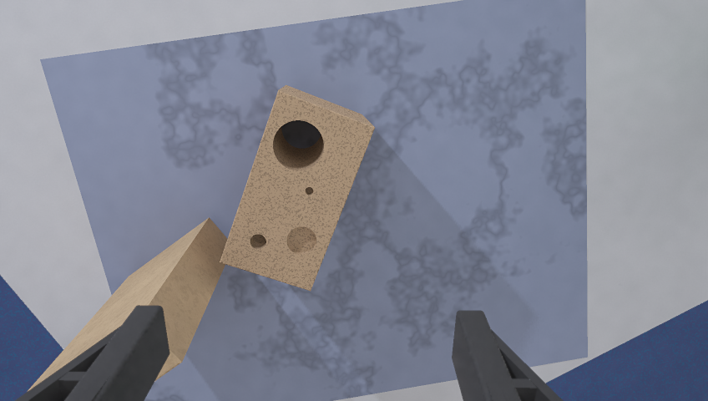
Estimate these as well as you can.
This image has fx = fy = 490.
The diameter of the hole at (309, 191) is 0.4 cm.
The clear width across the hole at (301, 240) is 1.5 cm.
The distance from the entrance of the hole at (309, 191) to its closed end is 0.4 cm.
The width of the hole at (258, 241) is 0.8 cm.
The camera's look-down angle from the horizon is 74°.
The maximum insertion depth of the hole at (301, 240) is 0.4 cm.
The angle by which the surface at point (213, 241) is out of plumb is 0°.
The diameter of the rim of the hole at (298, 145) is 2.5 cm.
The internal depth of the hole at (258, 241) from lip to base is 0.9 cm.
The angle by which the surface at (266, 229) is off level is 0°.
